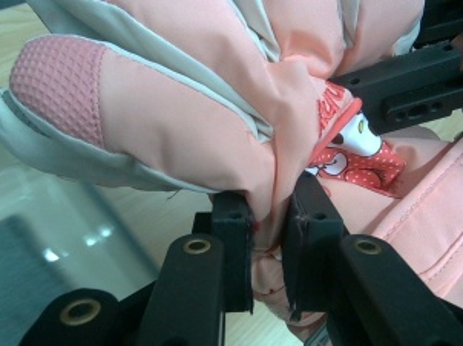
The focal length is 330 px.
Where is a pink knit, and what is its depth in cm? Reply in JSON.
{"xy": [55, 69], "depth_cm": 6.7}
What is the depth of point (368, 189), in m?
0.09
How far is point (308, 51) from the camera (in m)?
0.08
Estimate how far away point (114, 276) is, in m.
0.26
